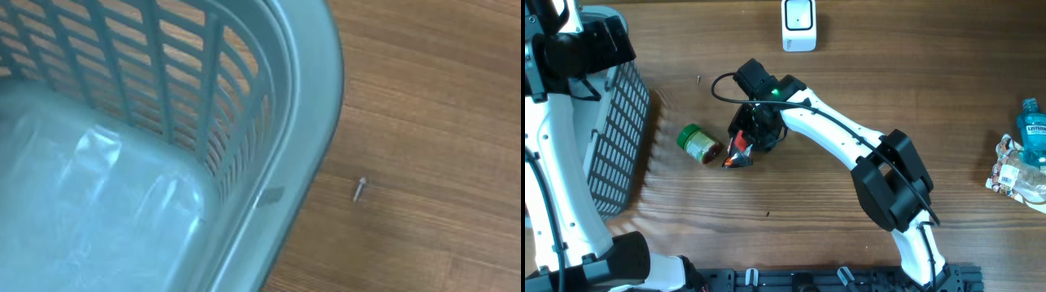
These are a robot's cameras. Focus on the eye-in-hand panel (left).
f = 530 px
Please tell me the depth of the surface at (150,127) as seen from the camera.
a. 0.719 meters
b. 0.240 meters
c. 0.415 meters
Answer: c. 0.415 meters
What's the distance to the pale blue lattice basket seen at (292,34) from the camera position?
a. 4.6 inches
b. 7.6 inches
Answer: b. 7.6 inches
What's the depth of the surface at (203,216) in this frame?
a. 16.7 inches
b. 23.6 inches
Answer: a. 16.7 inches
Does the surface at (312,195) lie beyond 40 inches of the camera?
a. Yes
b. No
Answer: b. No
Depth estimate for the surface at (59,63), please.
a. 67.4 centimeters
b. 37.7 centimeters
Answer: b. 37.7 centimeters
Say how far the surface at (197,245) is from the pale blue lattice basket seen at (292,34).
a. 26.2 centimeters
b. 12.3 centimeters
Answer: a. 26.2 centimeters
